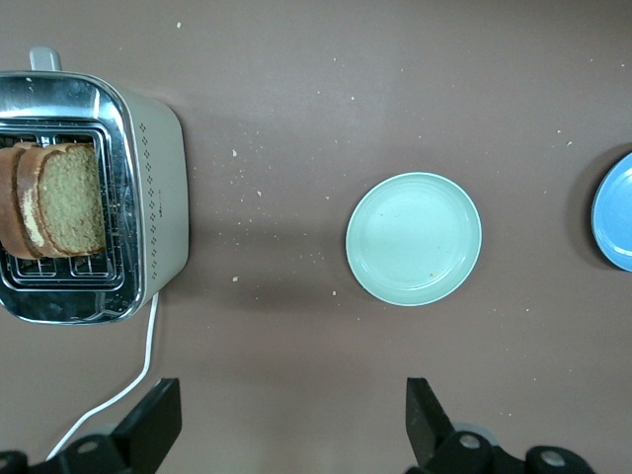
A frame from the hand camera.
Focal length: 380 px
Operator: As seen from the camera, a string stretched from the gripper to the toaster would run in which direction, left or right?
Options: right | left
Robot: left
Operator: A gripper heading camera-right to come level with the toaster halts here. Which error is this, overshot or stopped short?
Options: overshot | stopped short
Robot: overshot
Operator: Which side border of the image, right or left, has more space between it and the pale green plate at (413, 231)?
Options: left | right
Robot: left
